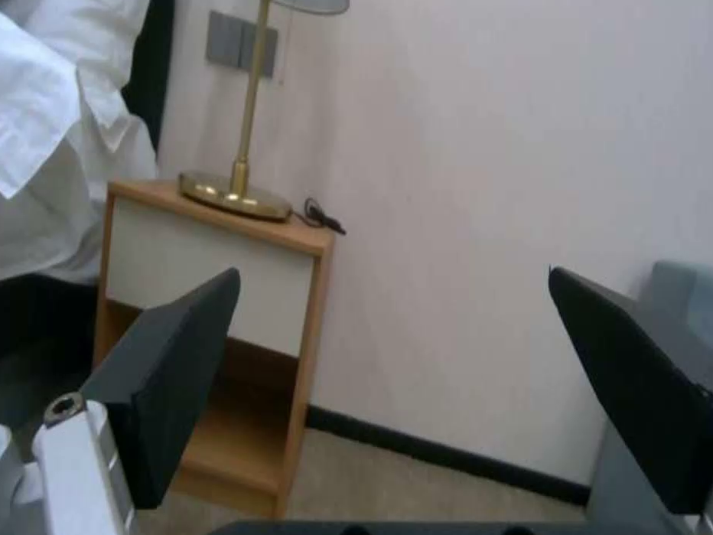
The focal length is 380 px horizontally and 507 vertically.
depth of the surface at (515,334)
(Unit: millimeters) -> 1016 millimeters
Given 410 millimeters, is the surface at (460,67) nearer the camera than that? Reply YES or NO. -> NO
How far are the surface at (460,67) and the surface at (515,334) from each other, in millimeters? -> 547 millimeters
